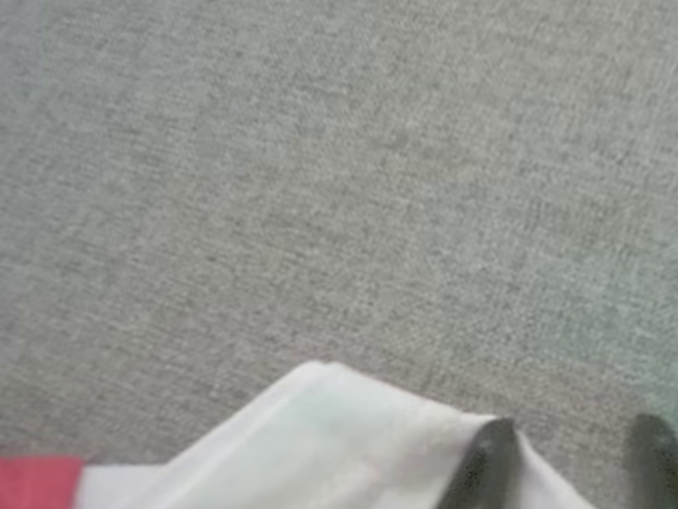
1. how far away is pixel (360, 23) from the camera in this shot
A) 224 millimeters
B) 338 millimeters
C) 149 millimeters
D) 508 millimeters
C) 149 millimeters
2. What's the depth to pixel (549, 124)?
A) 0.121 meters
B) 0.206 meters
A) 0.121 meters
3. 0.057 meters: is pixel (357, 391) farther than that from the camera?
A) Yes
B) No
A) Yes
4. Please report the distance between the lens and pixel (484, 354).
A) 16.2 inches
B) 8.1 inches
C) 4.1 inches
C) 4.1 inches
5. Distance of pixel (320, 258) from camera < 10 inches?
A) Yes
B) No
A) Yes
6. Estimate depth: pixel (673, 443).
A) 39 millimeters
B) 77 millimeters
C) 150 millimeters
B) 77 millimeters
